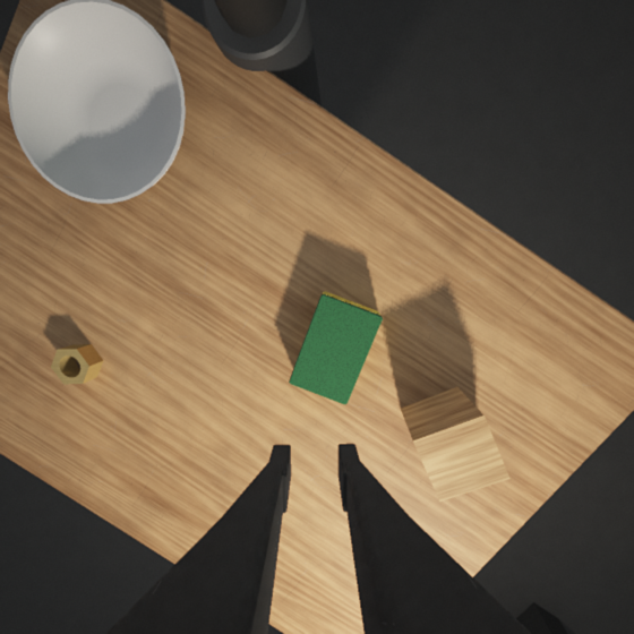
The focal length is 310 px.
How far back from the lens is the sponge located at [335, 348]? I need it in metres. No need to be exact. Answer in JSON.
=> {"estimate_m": 0.29}
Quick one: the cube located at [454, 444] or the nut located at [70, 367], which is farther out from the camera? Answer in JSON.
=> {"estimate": "nut"}
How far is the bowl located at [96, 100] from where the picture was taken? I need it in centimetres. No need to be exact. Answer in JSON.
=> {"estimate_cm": 30}
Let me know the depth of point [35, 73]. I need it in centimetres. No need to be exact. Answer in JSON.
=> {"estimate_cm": 28}
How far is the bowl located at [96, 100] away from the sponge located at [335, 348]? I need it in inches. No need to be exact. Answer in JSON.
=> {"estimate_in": 13}
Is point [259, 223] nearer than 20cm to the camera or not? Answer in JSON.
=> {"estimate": false}
